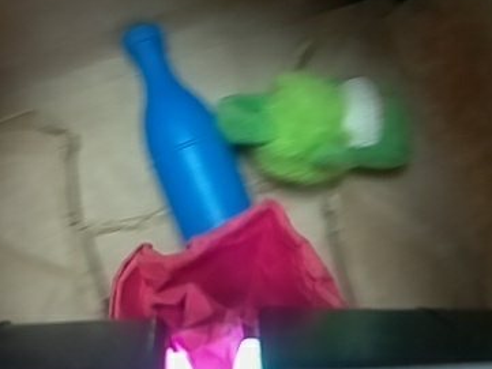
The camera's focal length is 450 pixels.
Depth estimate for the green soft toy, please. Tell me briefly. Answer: It's 0.16m away.
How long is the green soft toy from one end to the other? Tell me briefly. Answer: Somewhere around 0.07m.
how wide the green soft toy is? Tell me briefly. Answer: I'd put it at 0.04m.
